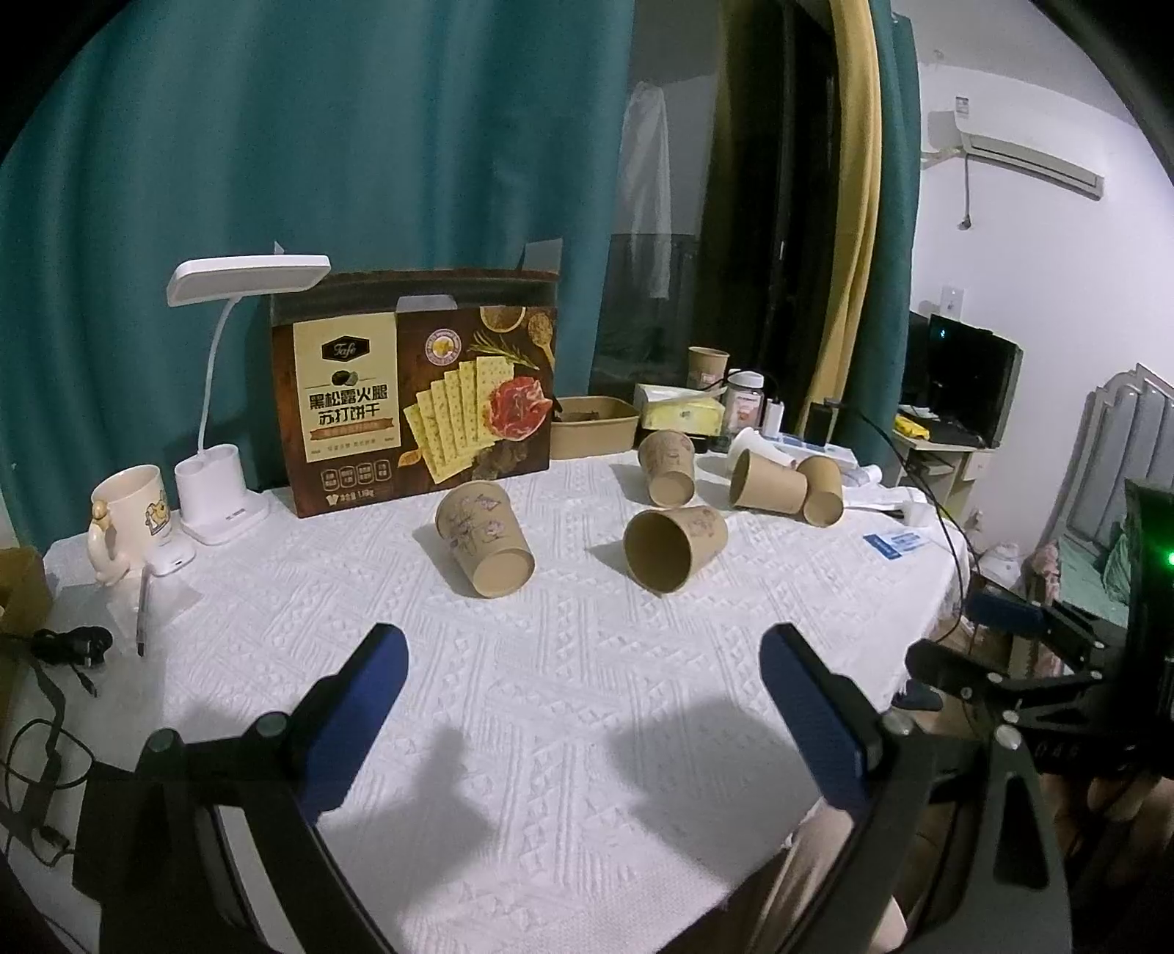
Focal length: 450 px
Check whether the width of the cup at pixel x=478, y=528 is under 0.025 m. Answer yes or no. no
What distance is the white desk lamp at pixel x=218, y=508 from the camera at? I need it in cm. I'd say 38.3 cm.
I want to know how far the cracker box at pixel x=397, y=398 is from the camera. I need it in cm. 44.8 cm, roughly.
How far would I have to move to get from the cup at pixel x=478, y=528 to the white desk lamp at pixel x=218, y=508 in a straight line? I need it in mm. About 324 mm.
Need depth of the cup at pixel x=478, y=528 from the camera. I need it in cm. The camera is 35.7 cm from the cup at pixel x=478, y=528.
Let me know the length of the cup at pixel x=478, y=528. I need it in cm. around 10.1 cm
